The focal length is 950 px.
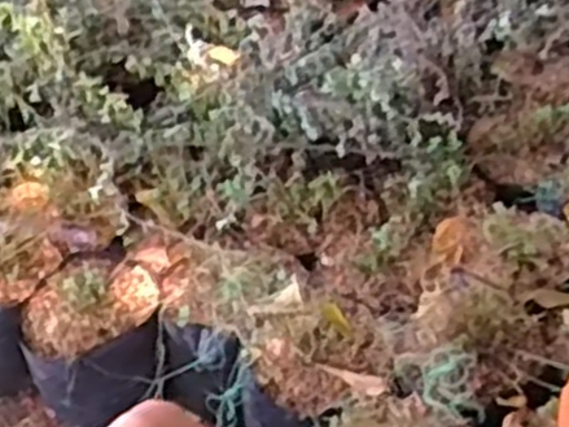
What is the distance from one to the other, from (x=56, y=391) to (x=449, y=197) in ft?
1.609

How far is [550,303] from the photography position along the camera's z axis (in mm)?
952

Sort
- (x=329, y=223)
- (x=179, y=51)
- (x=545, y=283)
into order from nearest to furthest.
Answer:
1. (x=545, y=283)
2. (x=329, y=223)
3. (x=179, y=51)

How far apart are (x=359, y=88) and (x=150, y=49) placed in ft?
0.956

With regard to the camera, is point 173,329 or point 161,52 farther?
point 161,52

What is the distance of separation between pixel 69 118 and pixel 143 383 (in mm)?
330

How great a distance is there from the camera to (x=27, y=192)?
43.52 inches

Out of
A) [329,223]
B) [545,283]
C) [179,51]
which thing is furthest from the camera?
[179,51]

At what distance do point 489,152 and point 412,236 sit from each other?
0.190 metres

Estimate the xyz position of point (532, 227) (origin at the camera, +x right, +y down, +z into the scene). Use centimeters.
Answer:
(26.0, 1.5, 103.7)

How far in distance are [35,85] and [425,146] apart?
47.1 centimetres

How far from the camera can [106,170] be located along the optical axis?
1.073 meters

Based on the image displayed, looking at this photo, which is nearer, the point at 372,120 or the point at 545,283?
the point at 545,283

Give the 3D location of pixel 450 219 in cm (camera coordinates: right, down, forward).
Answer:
(18.3, 0.7, 107.8)

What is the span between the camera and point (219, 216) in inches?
42.16

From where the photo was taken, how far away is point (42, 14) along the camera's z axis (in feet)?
3.634

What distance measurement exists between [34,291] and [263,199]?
0.931 ft

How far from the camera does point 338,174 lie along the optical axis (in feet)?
3.846

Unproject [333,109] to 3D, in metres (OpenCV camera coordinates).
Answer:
(0.057, -0.121, 1.123)

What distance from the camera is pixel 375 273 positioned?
1020 mm

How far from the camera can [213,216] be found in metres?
1.073

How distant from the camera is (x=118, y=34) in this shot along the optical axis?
1.191 m

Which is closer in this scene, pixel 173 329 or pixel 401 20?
pixel 173 329
